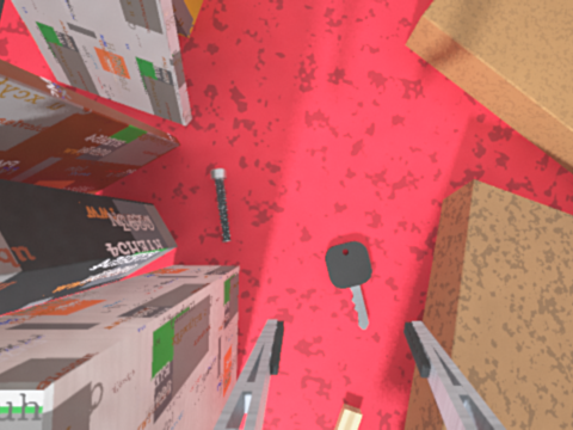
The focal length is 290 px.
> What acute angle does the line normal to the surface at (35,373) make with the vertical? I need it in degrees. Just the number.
90
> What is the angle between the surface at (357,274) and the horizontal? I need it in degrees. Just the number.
0
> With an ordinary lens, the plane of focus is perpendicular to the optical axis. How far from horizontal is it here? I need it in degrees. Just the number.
4
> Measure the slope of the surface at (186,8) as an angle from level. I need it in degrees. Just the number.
90
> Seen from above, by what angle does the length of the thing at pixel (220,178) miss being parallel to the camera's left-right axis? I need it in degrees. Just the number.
82
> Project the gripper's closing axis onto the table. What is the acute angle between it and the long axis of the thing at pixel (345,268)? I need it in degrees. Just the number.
76
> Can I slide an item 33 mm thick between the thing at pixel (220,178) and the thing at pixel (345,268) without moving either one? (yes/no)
yes
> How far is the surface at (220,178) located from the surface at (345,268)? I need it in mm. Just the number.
94
